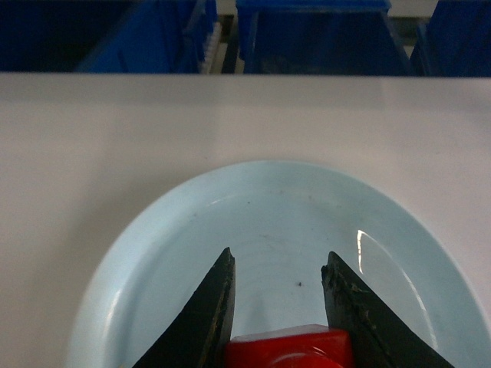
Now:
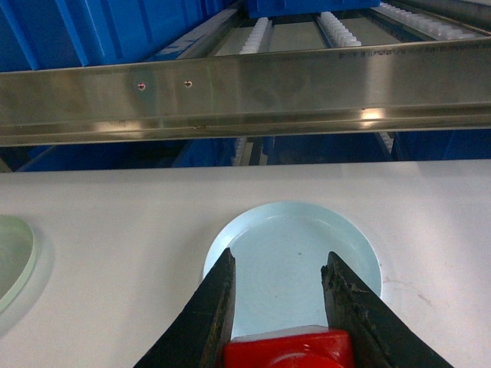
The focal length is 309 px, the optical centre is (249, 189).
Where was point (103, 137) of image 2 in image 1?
out of view
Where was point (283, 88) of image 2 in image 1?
out of view
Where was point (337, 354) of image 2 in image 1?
on the gripper
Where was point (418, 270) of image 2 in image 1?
out of view
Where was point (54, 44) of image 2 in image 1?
out of view
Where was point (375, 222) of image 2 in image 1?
[452, 206]
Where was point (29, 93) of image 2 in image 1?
out of view
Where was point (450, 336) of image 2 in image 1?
out of view
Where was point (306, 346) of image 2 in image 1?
on the gripper
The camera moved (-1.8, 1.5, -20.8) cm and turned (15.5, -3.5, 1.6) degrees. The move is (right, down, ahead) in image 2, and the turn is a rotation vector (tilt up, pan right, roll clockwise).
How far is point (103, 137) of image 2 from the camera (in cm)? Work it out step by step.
In image 1: out of view, so can't triangulate
Depth by eye: about 43.2 cm
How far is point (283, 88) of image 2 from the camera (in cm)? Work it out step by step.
In image 1: out of view, so can't triangulate
Depth by eye: about 35.1 cm
